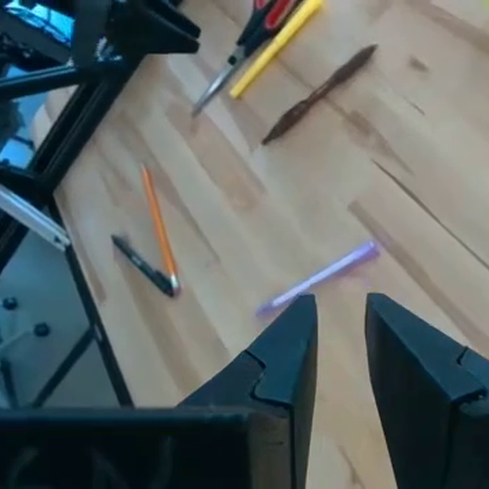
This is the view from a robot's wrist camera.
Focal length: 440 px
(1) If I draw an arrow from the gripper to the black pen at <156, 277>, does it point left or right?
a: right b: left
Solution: b
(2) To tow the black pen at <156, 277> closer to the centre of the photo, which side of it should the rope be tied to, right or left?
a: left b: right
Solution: b
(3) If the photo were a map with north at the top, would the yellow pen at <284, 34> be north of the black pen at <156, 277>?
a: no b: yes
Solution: b
